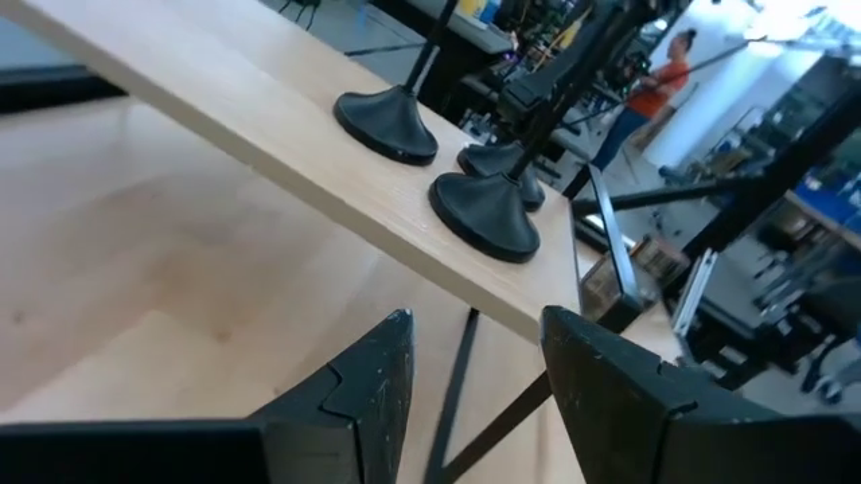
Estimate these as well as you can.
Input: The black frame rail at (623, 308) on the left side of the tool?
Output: Nope
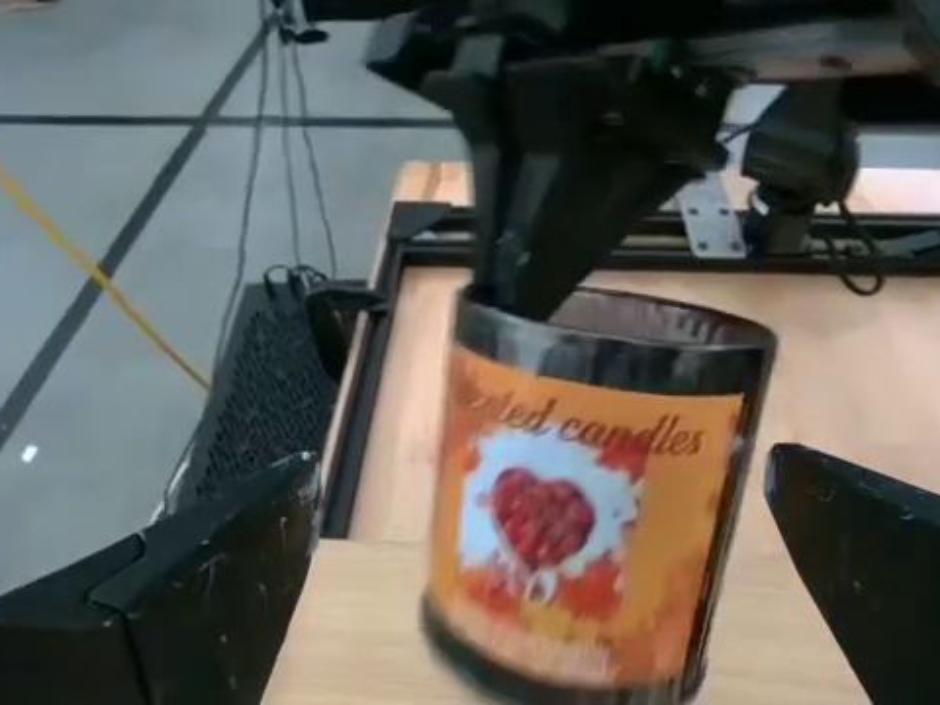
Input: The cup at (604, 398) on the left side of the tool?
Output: Nope
